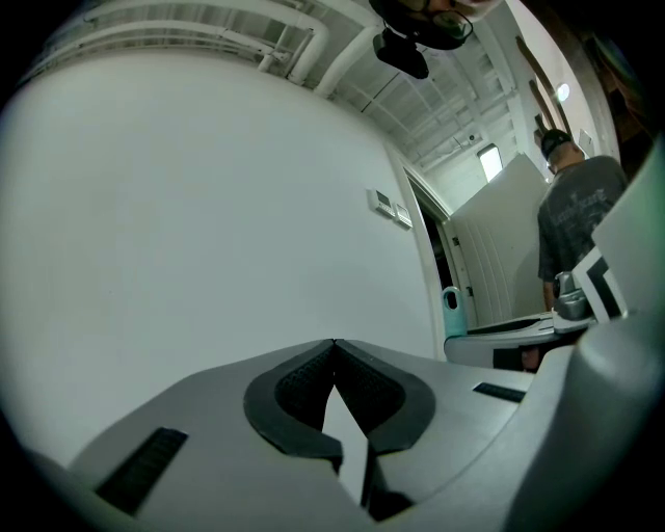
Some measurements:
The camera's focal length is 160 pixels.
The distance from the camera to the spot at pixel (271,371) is 0.061 m.
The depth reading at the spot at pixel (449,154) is 1.132 m.
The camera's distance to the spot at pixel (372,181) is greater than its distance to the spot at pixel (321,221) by 0.197 m.
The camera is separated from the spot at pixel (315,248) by 0.277 m.
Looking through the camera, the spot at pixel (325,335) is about 0.234 m away.
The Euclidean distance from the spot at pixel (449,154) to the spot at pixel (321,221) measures 1.706 m.
